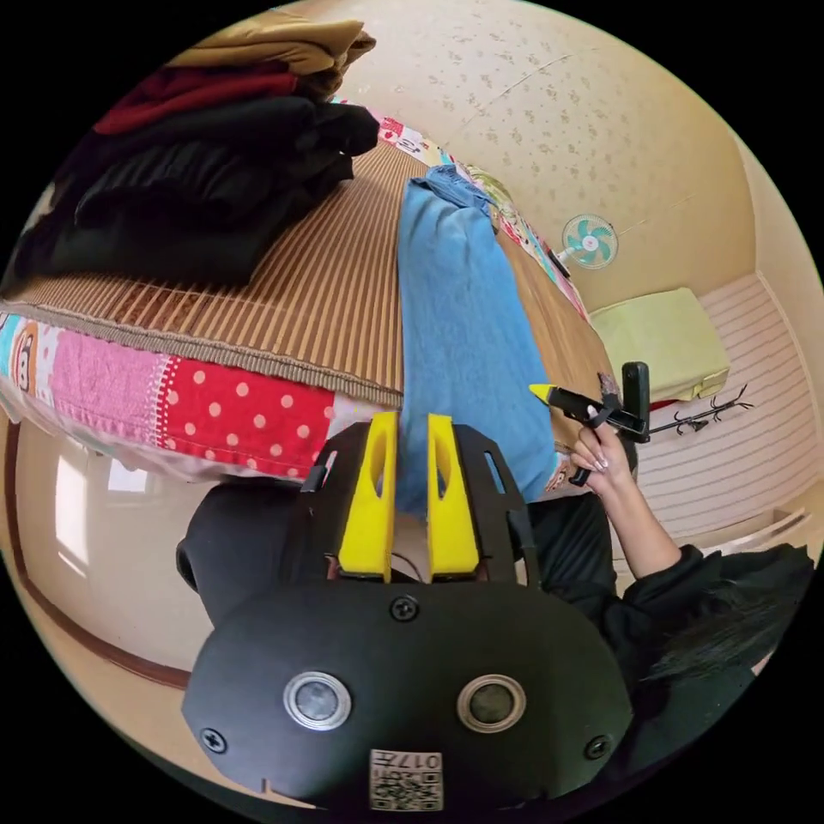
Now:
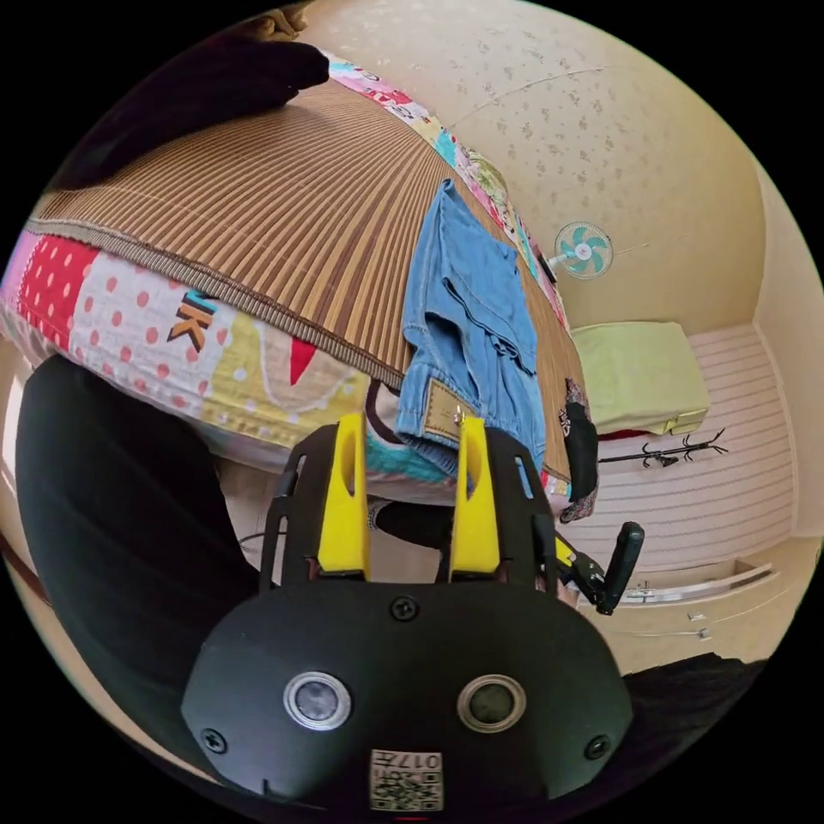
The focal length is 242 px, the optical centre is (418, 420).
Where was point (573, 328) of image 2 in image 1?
[591, 313]
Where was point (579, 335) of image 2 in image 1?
[597, 318]
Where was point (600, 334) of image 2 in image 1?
[617, 313]
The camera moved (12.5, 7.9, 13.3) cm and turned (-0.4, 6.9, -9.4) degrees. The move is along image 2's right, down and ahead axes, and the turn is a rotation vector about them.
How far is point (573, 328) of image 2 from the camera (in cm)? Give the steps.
Same point in image 1: (591, 313)
Lens distortion: too large to triangulate
Depth by eye ≈ 200.3 cm
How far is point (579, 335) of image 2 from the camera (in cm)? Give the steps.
Same point in image 1: (597, 318)
Lens distortion: too large to triangulate
Depth by eye ≈ 197.7 cm
